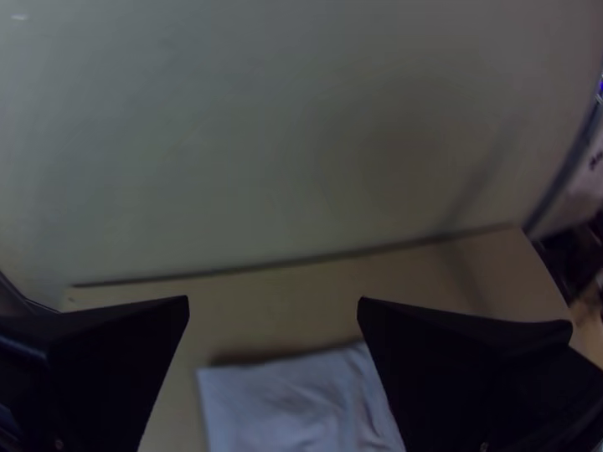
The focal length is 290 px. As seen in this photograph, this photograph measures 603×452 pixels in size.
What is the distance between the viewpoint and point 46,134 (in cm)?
24.6

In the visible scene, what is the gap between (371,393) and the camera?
0.38 meters

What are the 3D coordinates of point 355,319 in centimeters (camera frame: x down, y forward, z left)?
(16.7, 49.6, -9.9)

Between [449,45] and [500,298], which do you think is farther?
[500,298]

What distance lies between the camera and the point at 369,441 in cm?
33.3

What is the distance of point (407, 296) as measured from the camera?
545 millimetres

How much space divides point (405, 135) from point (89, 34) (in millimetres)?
453

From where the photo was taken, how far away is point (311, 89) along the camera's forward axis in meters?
0.33

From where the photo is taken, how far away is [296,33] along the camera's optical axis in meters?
0.28

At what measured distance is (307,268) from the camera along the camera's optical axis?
1.845 ft

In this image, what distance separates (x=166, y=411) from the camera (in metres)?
0.32

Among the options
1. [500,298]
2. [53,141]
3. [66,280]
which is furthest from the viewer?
[500,298]

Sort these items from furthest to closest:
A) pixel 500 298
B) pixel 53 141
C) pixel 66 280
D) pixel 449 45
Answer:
pixel 500 298
pixel 66 280
pixel 449 45
pixel 53 141

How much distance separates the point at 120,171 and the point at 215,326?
0.929 ft

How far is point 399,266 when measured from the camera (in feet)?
1.97

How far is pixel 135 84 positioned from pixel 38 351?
32.6 cm

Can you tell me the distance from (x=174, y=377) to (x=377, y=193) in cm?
45.1

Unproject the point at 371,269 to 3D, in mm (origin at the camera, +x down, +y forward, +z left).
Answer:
(90, 583, -145)

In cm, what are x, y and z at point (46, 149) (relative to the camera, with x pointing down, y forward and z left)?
(-10.4, 25.8, 32.9)

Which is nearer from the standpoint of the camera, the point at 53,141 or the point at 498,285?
the point at 53,141

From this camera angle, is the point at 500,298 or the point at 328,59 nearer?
the point at 328,59

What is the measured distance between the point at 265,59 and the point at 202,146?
0.14m

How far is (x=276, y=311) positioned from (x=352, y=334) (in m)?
0.14
